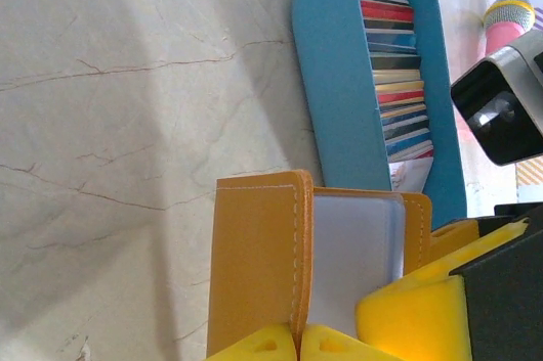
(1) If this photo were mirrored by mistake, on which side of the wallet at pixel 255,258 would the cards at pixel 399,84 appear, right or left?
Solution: left
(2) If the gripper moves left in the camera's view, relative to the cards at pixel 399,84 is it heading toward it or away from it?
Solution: away from it
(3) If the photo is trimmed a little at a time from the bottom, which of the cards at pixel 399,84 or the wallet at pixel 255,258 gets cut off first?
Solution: the wallet
